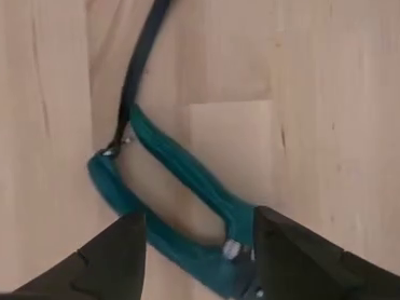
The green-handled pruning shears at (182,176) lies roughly 6.4 centimetres from the fingertips.
